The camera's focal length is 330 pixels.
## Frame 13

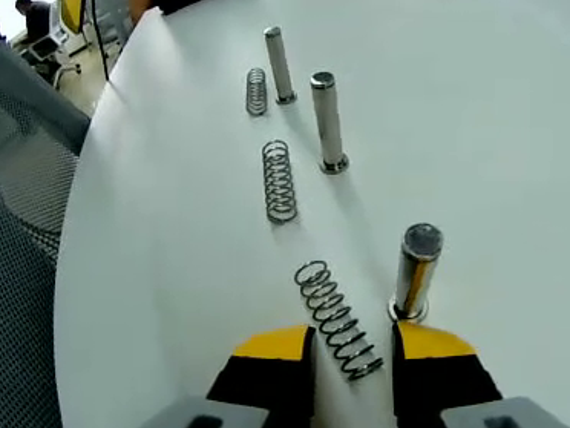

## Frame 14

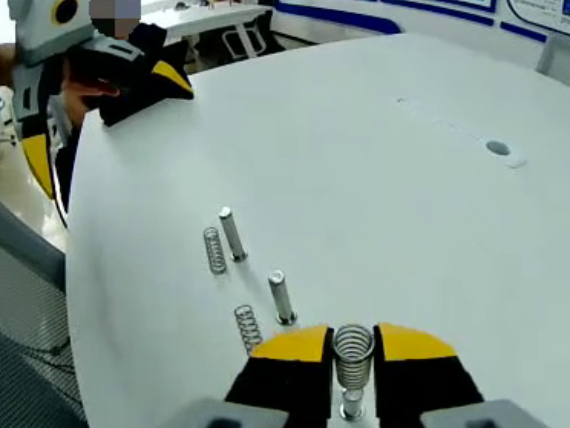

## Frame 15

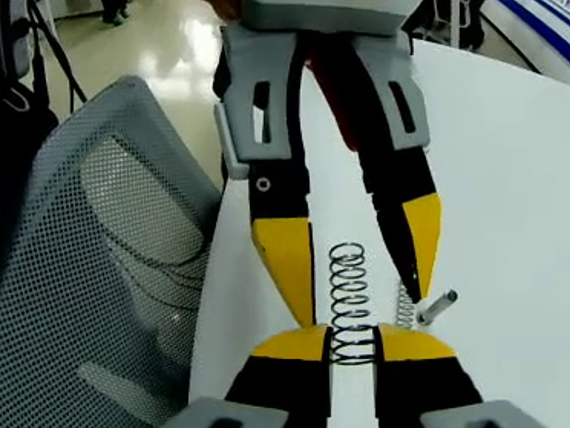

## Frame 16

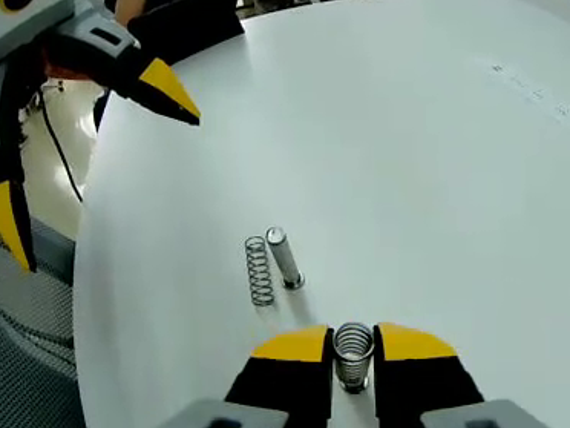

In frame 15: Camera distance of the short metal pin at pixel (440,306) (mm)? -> The camera's distance to the short metal pin at pixel (440,306) comes out to 236 millimeters.
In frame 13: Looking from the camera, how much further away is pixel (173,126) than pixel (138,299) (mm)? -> How much farther pixel (173,126) is than pixel (138,299) from the camera: 91 millimeters.
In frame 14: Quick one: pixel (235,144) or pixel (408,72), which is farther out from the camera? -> Of pixel (408,72) and pixel (235,144), the one with the larger depth is pixel (408,72).
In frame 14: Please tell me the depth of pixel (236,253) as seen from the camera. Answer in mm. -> Pixel (236,253) sits 307 millimeters from the camera.
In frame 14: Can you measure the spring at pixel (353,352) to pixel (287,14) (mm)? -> From the spring at pixel (353,352) to pixel (287,14) it is 4772 millimeters.
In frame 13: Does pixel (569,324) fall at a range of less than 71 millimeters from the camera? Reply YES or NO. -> NO
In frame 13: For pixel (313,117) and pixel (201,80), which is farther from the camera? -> For pixel (313,117) versus pixel (201,80), the deeper object is pixel (201,80).
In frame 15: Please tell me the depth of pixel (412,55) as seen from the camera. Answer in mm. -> Pixel (412,55) appears at a camera distance of 586 millimeters.
